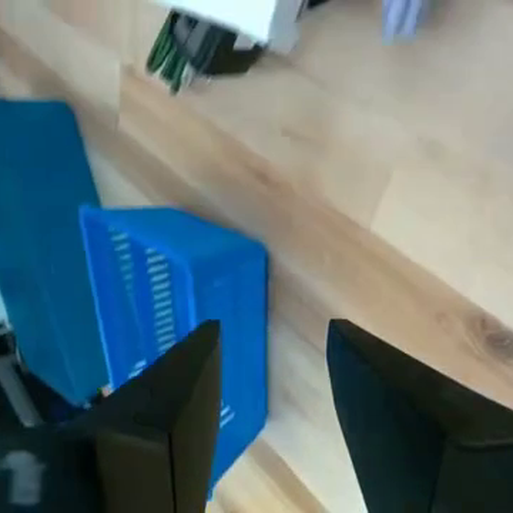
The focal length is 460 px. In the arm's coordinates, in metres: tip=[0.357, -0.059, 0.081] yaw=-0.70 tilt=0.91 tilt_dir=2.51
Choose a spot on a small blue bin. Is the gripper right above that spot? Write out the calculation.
Small blue bin: pixel (200, 261)
Where the gripper would land: (469, 252)
Gap right in the picture ≈ -0.089 m
Gap up in the picture ≈ -0.020 m
Picture right, in the arm's axes = (cos(yaw), sin(yaw)) = (cos(-0.70), sin(-0.70)) = (0.765, -0.644)
Picture up, in the arm's axes = (-sin(yaw), cos(yaw)) = (0.644, 0.765)
Move = gap right × picture right + gap up × picture up = -0.089 × (0.765, -0.644) + (-0.020) × (0.644, 0.765) = (-0.081, 0.042) m
Target = tip + move = (0.357, -0.059) + (-0.081, 0.042) = (0.276, -0.017) m
Distance to move = √((-0.081)² + 0.042²) = 0.091 m
Lined up (within 0.02 m)? 0.091 ≥ 0.02, so no
